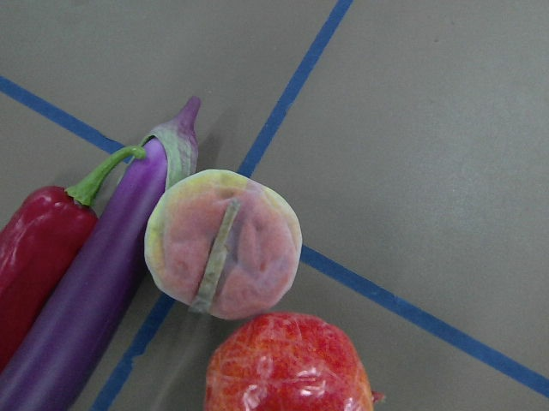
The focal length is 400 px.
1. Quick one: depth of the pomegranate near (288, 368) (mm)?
173
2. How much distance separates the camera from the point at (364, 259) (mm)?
252
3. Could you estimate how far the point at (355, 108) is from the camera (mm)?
279
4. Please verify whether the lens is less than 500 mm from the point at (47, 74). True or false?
true
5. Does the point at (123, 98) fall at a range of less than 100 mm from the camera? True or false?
false
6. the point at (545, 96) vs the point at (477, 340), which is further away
point at (545, 96)
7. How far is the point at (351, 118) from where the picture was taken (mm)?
277
